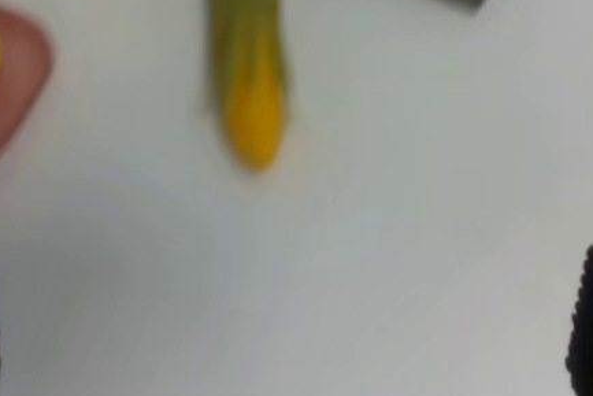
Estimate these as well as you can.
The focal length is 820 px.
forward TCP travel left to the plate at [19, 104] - 15 inches
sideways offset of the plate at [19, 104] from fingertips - Left 6 inches
